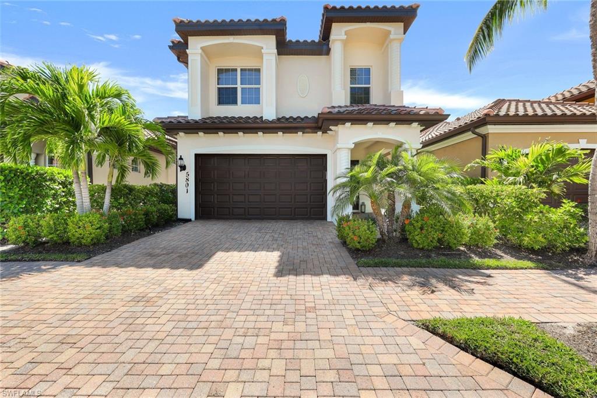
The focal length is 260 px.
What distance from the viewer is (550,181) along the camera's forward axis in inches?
271

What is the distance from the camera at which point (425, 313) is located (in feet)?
11.4

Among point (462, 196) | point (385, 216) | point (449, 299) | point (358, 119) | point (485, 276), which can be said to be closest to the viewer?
point (449, 299)

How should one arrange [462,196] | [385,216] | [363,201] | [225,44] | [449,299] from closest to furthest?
[449,299] < [462,196] < [385,216] < [225,44] < [363,201]

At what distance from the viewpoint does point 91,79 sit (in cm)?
645

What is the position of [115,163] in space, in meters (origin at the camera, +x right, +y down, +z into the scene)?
(-5.57, -1.09, 7.98)

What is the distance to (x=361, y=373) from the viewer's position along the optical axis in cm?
241

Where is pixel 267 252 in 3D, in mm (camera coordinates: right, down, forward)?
(-752, 1300, 6312)

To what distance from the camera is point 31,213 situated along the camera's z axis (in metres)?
7.82

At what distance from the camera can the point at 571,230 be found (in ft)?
19.3

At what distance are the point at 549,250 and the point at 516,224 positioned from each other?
3.04 feet

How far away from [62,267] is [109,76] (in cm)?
477

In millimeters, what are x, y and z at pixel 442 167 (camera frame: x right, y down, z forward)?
(3424, -754, 6215)

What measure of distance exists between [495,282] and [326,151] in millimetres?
7535

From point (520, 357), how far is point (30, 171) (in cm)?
1157

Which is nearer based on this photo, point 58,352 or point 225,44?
point 58,352

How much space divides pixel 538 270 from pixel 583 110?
8.78 metres

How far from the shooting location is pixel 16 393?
86.7 inches

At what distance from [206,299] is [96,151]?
5675 mm

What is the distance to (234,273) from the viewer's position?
496 centimetres

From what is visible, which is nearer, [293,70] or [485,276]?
[485,276]

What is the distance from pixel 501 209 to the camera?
21.2 feet

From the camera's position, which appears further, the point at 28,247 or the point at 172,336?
the point at 28,247
